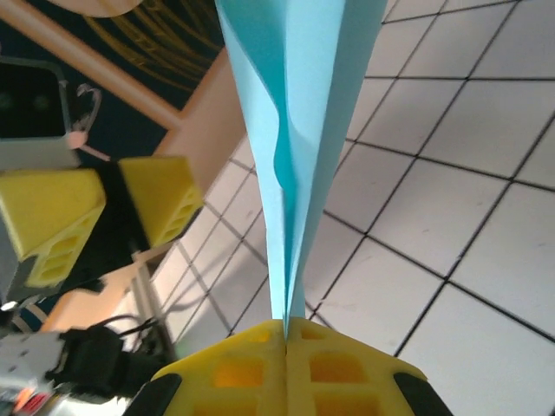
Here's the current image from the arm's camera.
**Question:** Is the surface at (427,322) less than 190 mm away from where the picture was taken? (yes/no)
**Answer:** no

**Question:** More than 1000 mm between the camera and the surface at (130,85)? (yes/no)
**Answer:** no

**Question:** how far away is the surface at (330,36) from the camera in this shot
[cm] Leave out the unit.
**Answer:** 6.5

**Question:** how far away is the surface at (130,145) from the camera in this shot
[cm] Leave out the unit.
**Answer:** 68.6

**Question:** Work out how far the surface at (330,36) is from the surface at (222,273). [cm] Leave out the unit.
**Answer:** 49.5

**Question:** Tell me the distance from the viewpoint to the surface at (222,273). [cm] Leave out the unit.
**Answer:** 53.3

